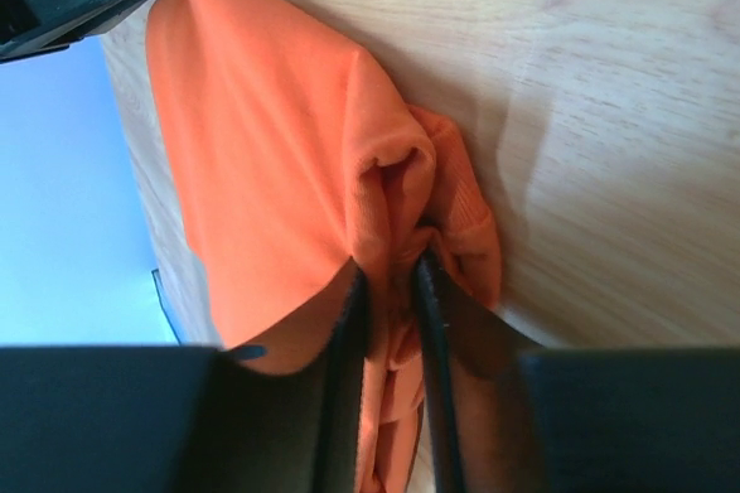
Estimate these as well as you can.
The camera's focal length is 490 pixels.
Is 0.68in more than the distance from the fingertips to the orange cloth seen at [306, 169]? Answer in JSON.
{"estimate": false}
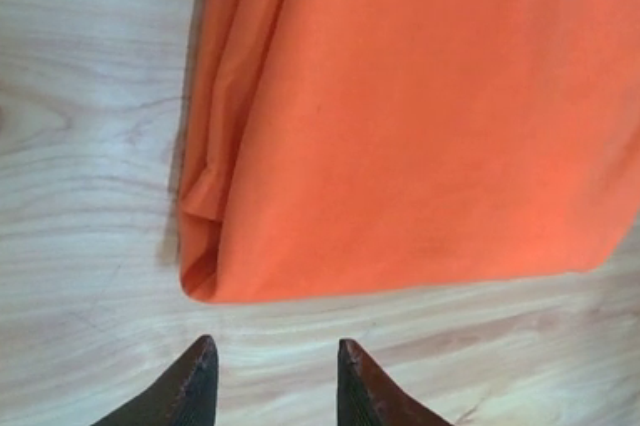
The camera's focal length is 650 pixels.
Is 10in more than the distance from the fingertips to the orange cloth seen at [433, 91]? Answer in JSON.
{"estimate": true}
